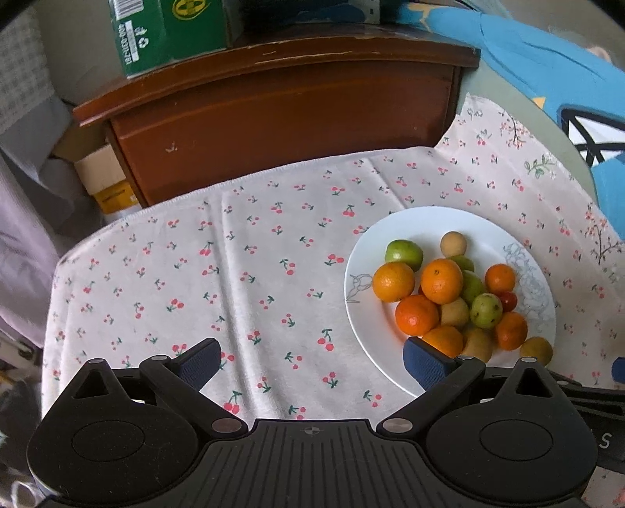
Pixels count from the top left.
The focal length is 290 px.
Okay, the white plate at column 361, row 313 versus the dark wooden cabinet at column 281, row 117: which one's closer to the camera?
white plate
Now determine: point column 513, row 391 or point column 244, row 153, which is farther from the camera?
point column 244, row 153
What's the distance from my viewpoint to point column 121, row 330, in millimetres? Digits only.
230
Tell me which of point column 429, row 246 and point column 490, row 304 sits nearer to the lens.
point column 490, row 304
Say the depth of point column 290, row 331. In millimetres, please. Digits only.
227
Is point column 331, row 383 less than 300 millimeters away from where the picture was taken?
Yes.
